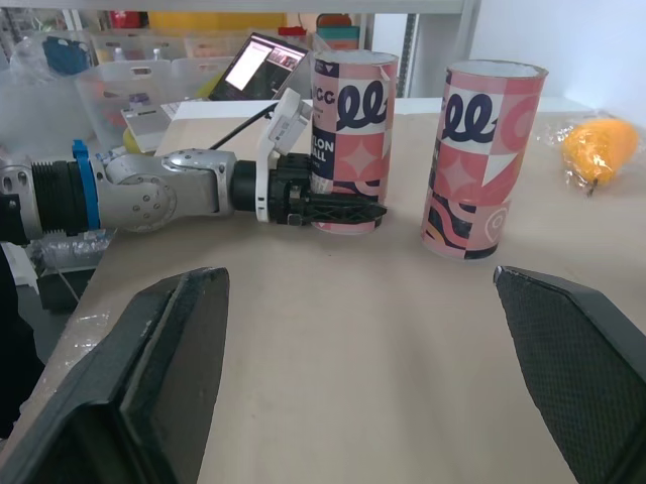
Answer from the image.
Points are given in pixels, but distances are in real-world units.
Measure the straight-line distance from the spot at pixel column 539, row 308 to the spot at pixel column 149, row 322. Around 0.076 m.
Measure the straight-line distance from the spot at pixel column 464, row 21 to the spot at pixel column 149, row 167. Around 1.025 m.
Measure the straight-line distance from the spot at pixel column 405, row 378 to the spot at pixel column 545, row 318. Around 0.174 m.
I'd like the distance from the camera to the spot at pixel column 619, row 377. Around 0.062 m.
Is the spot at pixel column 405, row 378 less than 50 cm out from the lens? Yes.
